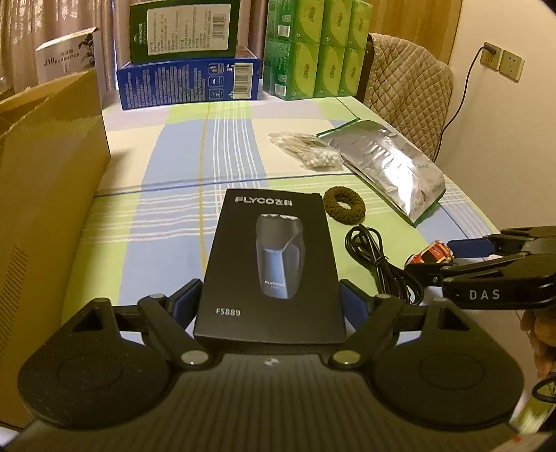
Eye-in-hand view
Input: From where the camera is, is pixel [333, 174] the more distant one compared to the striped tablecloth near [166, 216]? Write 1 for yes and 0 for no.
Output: 1
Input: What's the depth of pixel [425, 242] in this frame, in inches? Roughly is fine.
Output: 10
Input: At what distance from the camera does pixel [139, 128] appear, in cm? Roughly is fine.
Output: 37
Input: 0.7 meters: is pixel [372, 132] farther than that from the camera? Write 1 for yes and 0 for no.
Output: 0
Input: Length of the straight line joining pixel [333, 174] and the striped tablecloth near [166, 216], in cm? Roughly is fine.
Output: 20
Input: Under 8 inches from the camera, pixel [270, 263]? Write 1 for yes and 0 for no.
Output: 1
